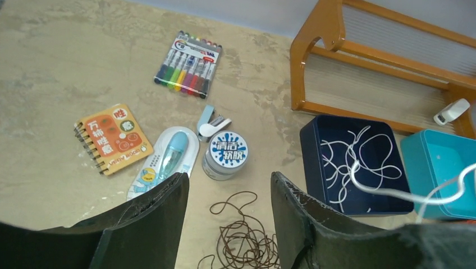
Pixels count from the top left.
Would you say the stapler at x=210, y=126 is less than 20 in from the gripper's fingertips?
Yes
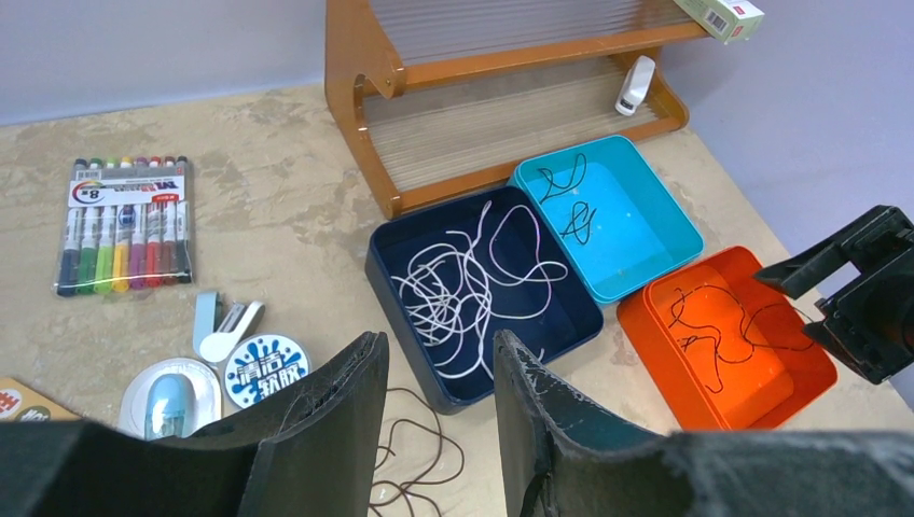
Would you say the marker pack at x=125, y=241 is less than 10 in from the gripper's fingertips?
No
